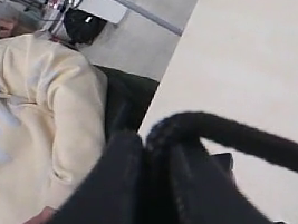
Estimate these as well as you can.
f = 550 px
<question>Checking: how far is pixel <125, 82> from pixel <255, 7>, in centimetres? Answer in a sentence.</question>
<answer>The estimated distance from pixel <255, 7> to pixel <125, 82> is 70.6 cm.</answer>
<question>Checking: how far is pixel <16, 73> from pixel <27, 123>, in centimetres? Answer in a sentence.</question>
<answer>The estimated distance from pixel <27, 123> to pixel <16, 73> is 12.0 cm.</answer>
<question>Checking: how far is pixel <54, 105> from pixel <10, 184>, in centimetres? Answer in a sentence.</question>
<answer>The estimated distance from pixel <10, 184> to pixel <54, 105> is 19.1 cm.</answer>
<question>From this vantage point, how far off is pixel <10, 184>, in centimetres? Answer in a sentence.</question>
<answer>From the viewpoint of this photo, pixel <10, 184> is 120.9 cm away.</answer>
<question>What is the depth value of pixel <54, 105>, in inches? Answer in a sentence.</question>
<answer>Pixel <54, 105> lies at roughly 47.5 in from the camera.</answer>
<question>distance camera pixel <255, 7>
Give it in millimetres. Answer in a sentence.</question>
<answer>Along the camera's viewing axis, pixel <255, 7> is 630 mm out.</answer>
